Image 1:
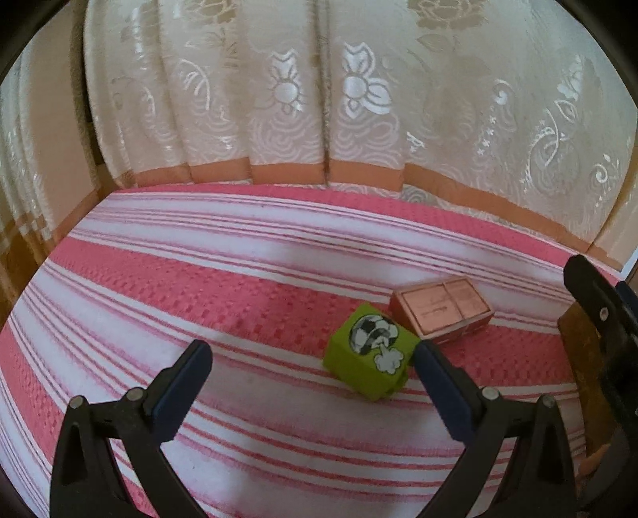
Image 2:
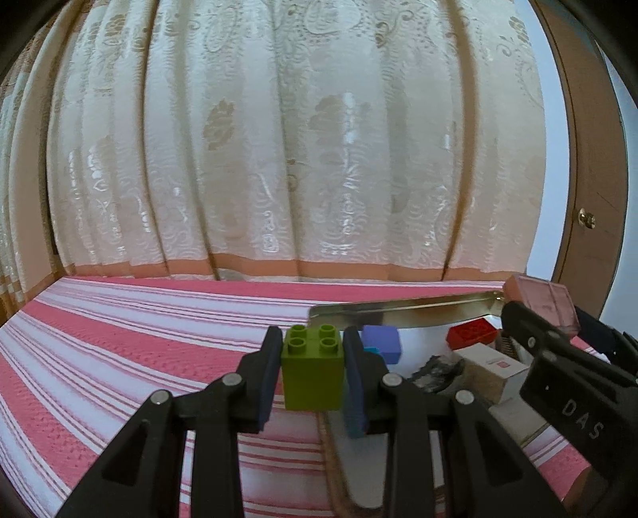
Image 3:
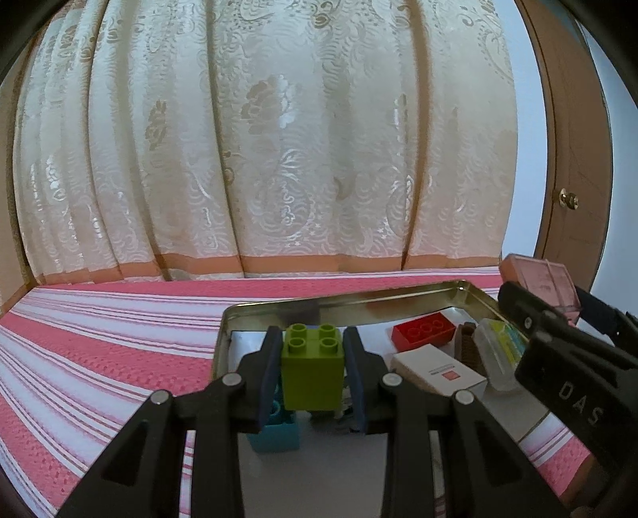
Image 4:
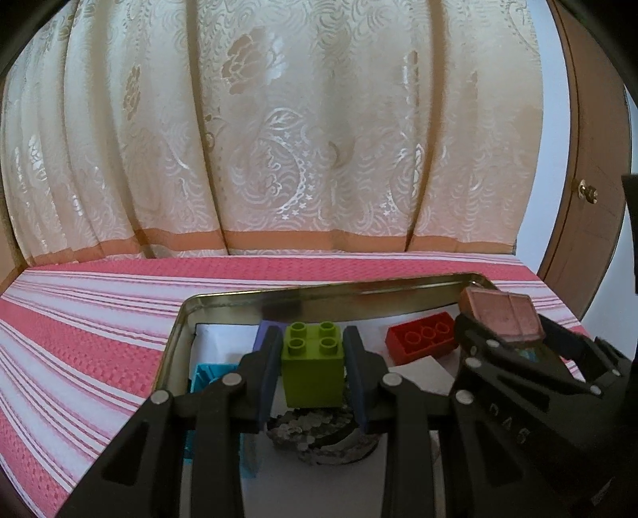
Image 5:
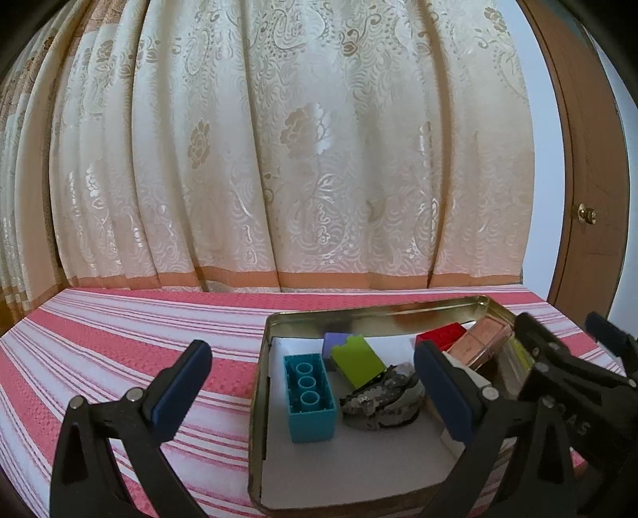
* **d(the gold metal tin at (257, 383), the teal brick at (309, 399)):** 3.9 cm
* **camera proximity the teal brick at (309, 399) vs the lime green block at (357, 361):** the teal brick
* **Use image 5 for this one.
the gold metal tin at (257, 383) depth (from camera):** 16.3 cm
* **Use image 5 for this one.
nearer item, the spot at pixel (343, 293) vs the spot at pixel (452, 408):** the spot at pixel (452, 408)
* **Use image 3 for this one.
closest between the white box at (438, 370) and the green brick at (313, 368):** the green brick
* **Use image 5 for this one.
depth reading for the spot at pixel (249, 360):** 25.5 cm
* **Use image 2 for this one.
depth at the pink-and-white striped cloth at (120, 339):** 23.8 cm
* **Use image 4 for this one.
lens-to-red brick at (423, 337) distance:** 17.6 cm
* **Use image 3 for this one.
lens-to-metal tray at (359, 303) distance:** 25.5 cm
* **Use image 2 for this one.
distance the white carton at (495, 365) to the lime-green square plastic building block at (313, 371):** 17.1 cm
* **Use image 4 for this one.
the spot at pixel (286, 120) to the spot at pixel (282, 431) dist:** 29.2 cm
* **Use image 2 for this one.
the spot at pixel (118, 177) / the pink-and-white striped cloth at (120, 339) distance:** 27.8 cm
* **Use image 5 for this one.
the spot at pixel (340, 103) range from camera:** 29.4 cm
